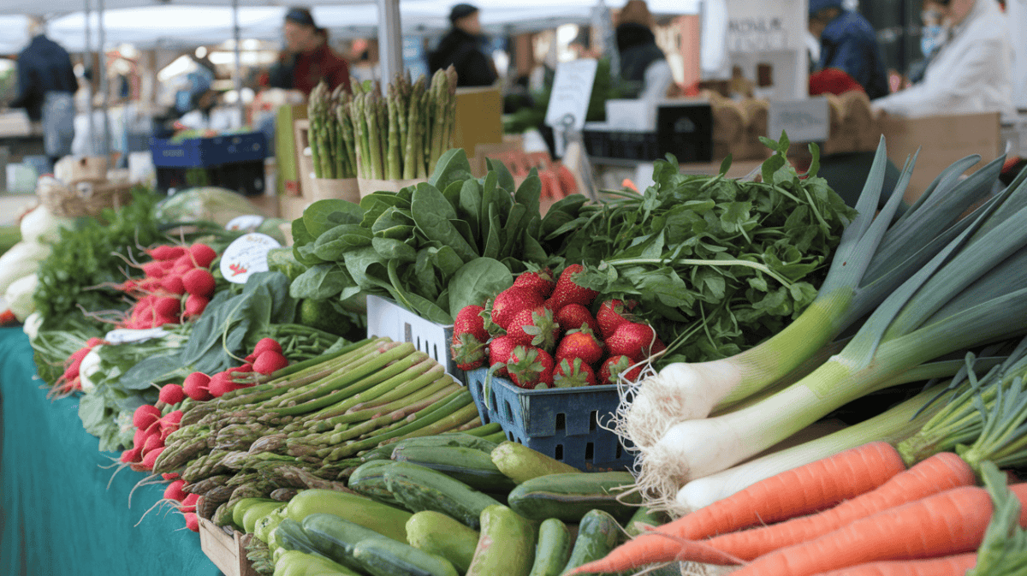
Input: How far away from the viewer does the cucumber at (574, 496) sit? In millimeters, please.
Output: 761 millimetres
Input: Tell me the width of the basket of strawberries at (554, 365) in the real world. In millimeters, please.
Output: 148 millimetres
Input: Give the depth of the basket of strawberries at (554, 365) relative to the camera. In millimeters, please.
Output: 846 millimetres
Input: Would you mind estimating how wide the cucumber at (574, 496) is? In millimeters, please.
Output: 34 millimetres
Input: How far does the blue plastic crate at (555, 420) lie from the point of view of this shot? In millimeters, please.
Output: 830 millimetres
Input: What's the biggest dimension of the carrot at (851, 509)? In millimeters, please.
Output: 197 millimetres
